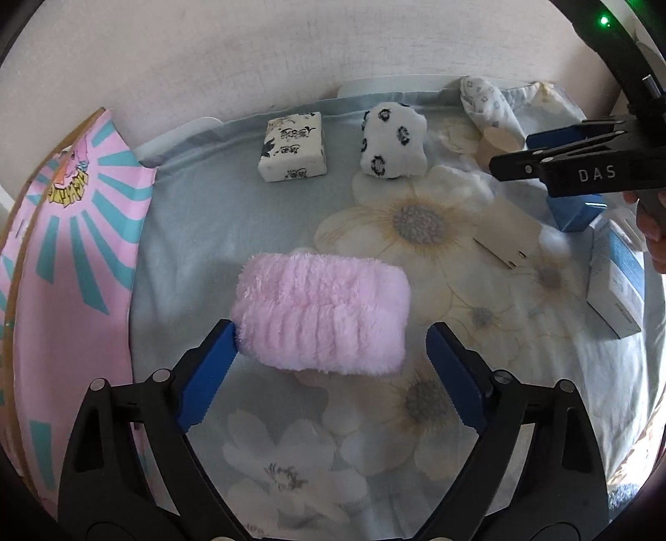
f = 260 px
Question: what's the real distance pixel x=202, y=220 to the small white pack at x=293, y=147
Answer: That's roughly 3.6 in.

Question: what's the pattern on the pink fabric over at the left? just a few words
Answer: teal rays fanning out

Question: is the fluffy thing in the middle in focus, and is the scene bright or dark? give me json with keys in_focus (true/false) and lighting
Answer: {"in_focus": true, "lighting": "bright"}

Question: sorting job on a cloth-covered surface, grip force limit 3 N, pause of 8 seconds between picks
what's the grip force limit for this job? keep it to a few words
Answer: 3 N

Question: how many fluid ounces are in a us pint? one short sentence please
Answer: a us pint is 16 us fluid ounces.

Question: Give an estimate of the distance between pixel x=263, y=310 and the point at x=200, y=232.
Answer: Best guess: 4.3 in.

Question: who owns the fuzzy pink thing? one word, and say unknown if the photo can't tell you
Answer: unknown

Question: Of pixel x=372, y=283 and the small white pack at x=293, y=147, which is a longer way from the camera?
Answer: The small white pack at x=293, y=147 is farther.

